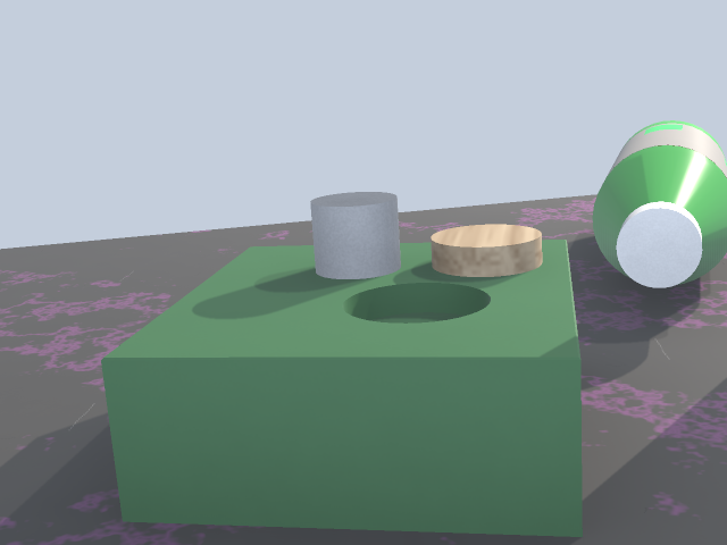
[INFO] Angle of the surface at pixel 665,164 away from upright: 66°
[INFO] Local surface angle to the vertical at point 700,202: 35°
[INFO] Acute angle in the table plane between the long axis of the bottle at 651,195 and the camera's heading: 19°
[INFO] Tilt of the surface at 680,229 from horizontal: 90°
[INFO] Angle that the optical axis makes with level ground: 14°
